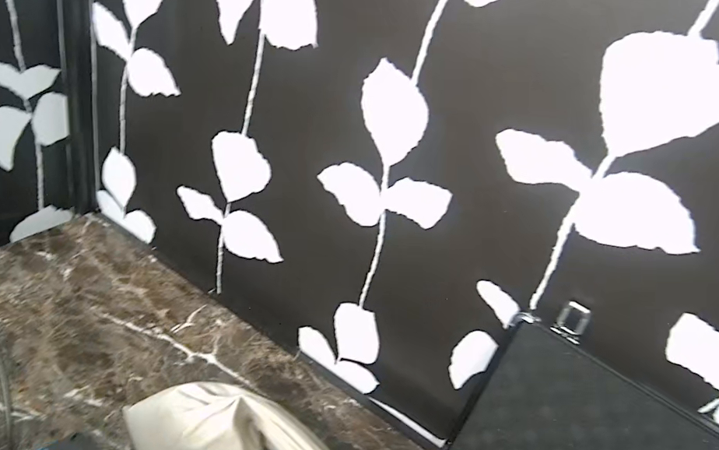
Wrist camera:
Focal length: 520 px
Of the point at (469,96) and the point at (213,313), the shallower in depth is the point at (469,96).
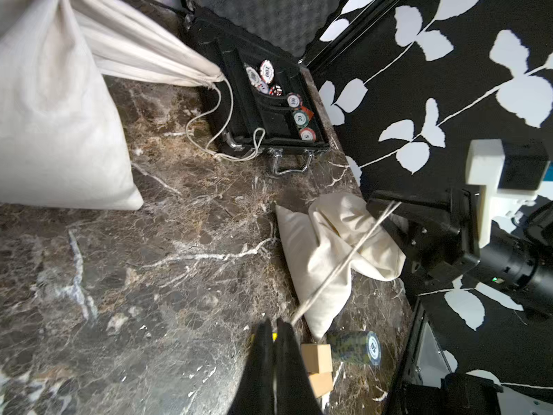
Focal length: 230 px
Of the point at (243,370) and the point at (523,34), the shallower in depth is the point at (243,370).
